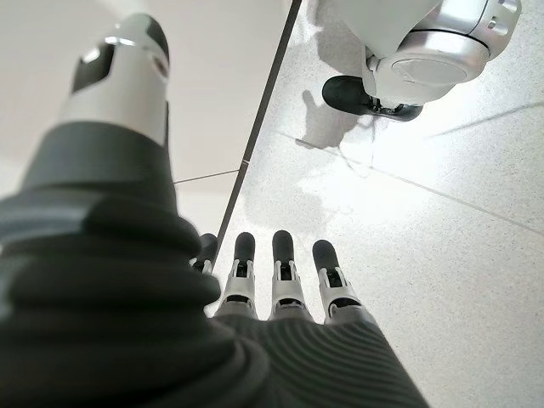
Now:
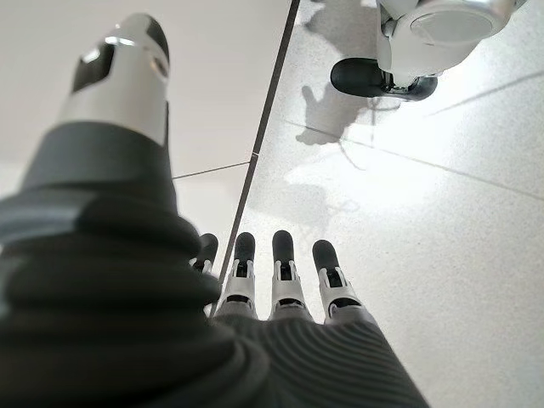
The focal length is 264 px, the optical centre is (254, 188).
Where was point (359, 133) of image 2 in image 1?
[349, 149]
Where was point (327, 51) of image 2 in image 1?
[321, 67]
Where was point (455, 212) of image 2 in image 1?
[434, 231]
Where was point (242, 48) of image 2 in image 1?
[236, 61]
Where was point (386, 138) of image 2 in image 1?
[372, 155]
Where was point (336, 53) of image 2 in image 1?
[329, 69]
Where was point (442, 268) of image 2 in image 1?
[419, 284]
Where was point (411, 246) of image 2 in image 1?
[391, 261]
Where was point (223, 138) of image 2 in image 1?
[214, 147]
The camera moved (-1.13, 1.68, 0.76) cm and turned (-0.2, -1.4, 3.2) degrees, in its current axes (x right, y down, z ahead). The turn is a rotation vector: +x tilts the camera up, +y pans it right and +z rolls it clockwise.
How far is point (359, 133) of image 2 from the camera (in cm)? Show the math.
Match in image 1: (349, 149)
Lens distortion: small
Corrected for the turn = (349, 149) rotated by (0.2, 1.4, -3.2) degrees = (354, 142)
Shift in y = 142 - 133 = 9 px, too small to triangulate
Depth: about 55.8 cm
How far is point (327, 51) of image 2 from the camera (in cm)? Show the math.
Match in image 1: (321, 67)
Lens distortion: small
Corrected for the turn = (321, 67) rotated by (0.2, 1.4, -3.2) degrees = (321, 61)
Shift in y = 61 - 51 = 10 px
Pixels from centre = 61 - 188 = -127 px
Depth = (focal length * move down - pixels from centre * move ahead) / shift = (264 * 1.68 - (-127) * 0.76) / 10 = (443.52 - (-96.52)) / 10 = 540.04 / 10 = 54.0 cm
